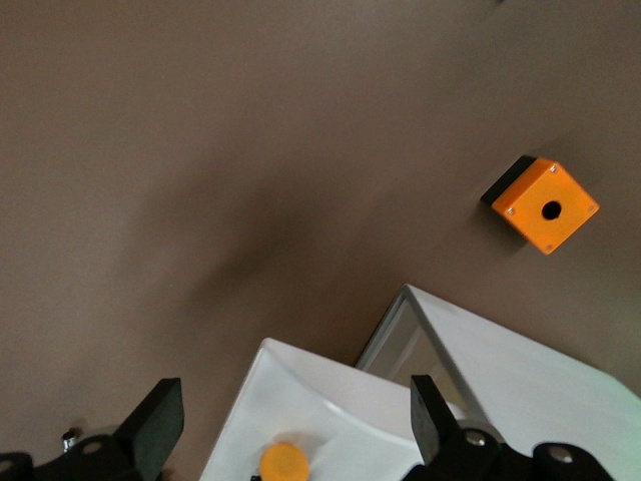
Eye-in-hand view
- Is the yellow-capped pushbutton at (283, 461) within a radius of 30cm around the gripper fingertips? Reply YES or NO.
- YES
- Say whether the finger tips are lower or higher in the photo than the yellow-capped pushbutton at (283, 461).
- higher
